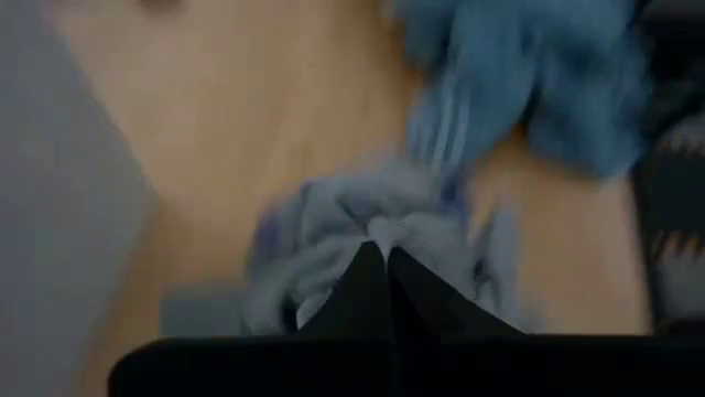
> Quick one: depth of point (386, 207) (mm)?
approx. 319 mm
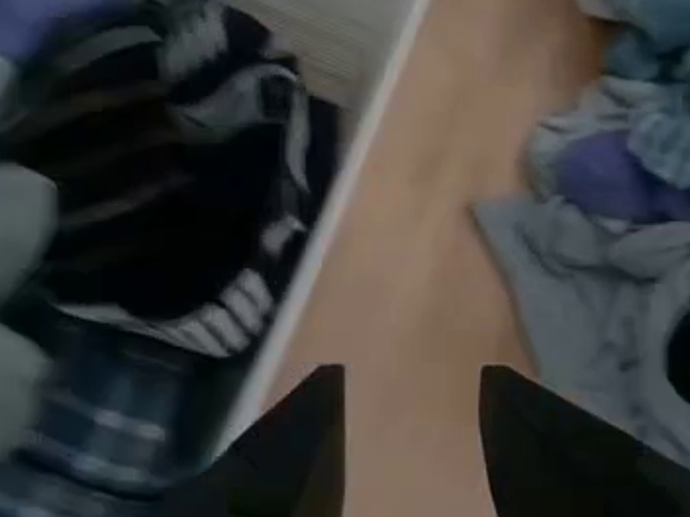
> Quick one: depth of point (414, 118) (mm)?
approx. 548 mm
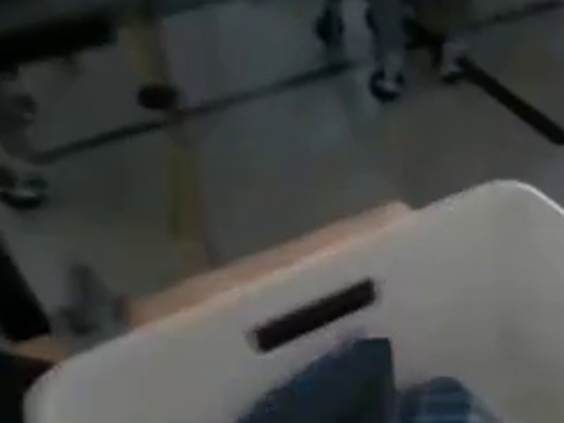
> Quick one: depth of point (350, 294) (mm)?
approx. 437 mm
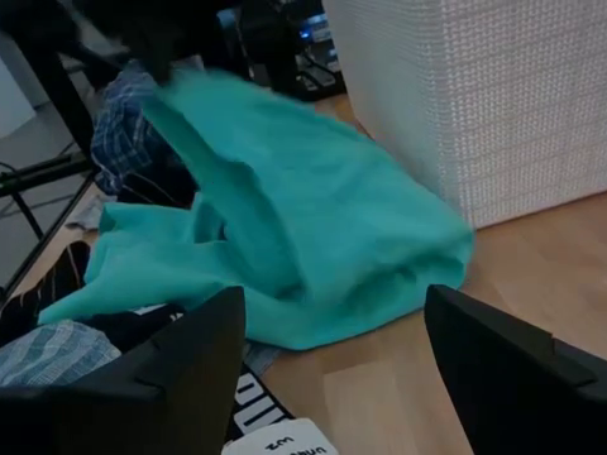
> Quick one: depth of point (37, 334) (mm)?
approx. 210 mm
